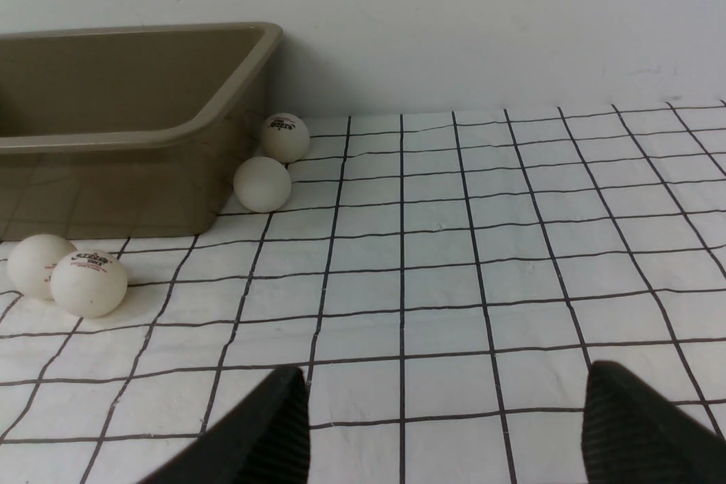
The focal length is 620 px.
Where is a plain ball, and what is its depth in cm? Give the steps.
Pixel: (36, 255)
Endpoints: (23, 294), (51, 235)
Size in the image = √((51 − 23)² + (294 − 235)²) = 65 px
Real size ≈ 3.8 cm
Depth = focal length × real size / size in the image = 620 × 3.8 / 65 = 36.2 cm
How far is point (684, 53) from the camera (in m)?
0.55
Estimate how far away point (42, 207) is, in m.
0.42
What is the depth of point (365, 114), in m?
0.59
